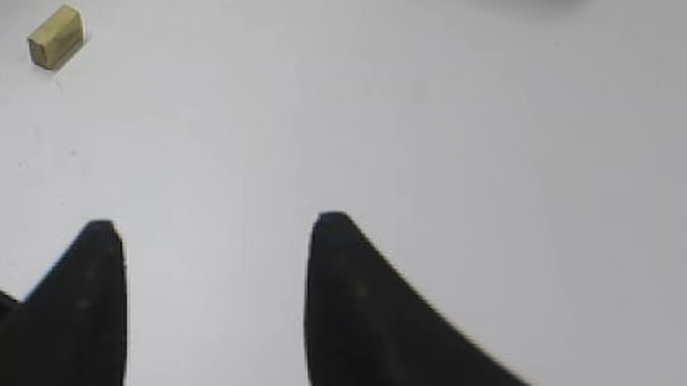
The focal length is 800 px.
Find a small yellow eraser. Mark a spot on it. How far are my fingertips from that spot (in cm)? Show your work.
Where the fingertips would meet: at (221, 280), depth ≈ 12.1 cm
Small yellow eraser: at (56, 38), depth ≈ 43.4 cm
Forward = object depth - fingertip depth = 43.4 - 12.1 = 31.3 cm
Right of the fingertips ≈ -9.3 cm
Down from the fingertips ≈ -6.6 cm
Total distance = √(forward² + right² + down²) = √(31.3² + (-9.3)² + (-6.6)²) = 33.3 cm
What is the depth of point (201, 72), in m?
0.446
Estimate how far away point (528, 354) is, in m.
0.352
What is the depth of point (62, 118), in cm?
42.4
